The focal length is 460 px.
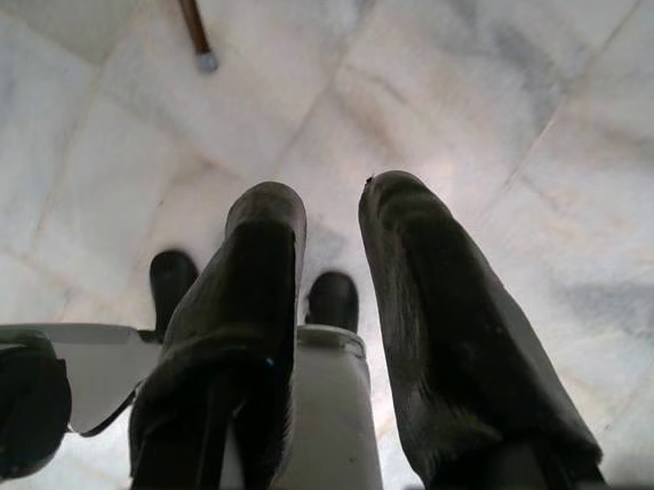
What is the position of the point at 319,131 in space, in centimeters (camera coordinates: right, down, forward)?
(-1.1, -15.5, 64.1)

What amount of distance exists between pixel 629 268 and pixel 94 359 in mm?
674

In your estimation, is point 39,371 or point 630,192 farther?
point 630,192

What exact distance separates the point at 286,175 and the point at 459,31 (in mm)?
303

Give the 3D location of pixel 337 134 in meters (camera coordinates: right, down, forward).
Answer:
(0.014, -0.151, 0.641)

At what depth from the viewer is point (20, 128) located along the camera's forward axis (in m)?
0.644

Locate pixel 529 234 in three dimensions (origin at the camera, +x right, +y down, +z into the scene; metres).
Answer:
(0.279, -0.014, 0.651)

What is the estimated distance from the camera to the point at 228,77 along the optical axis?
636 millimetres

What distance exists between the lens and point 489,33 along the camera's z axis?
633mm

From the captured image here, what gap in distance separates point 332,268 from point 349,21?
337mm

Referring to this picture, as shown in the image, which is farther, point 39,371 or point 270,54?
point 270,54

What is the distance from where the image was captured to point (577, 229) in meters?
0.651

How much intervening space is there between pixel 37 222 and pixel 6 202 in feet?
0.165

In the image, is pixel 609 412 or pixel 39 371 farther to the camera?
pixel 609 412

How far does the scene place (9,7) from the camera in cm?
63.3

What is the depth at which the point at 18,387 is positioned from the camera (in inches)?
12.78

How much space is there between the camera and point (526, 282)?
2.155 feet

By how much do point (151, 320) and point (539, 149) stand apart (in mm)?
591

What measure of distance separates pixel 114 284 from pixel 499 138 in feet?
1.879

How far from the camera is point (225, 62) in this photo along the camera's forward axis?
2.085ft

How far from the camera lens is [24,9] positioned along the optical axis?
0.633m
